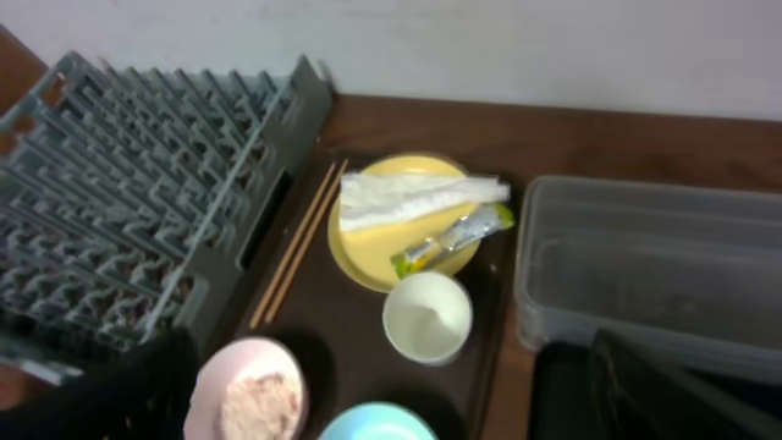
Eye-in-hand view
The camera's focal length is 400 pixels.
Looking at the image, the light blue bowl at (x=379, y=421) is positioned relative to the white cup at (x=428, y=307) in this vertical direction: down.
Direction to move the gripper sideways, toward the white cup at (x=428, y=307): right.
